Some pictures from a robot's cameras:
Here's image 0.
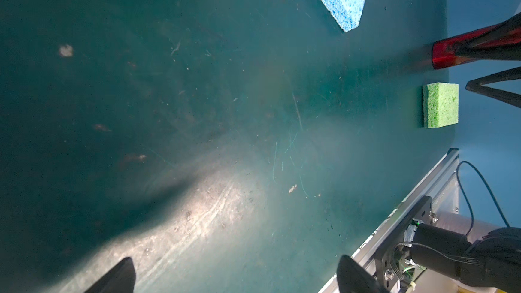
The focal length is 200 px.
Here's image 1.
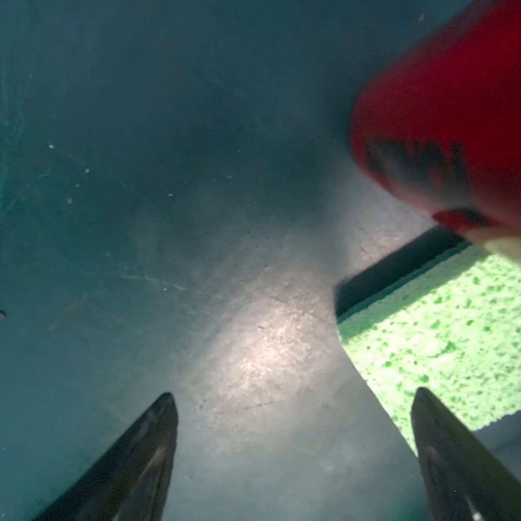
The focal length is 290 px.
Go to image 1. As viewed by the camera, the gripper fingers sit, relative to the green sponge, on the left.
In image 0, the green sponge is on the right.
